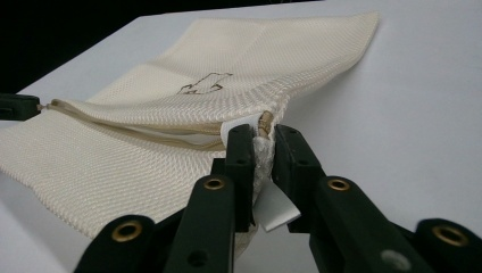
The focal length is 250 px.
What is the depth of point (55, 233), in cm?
19.9
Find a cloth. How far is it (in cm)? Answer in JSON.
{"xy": [114, 165], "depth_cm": 19.1}
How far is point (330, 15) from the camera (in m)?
0.35
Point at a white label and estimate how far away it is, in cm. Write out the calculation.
Position in the image: (275, 209)
Endpoints: (256, 221), (287, 196)
Size in the image = √((287 − 256)² + (221 − 196)²) = 40 px
Physical size ≈ 1.3 cm
Depth = focal length × physical size ÷ size in the image = 250 × 1.3 ÷ 40 = 8.1 cm
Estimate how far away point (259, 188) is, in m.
0.09
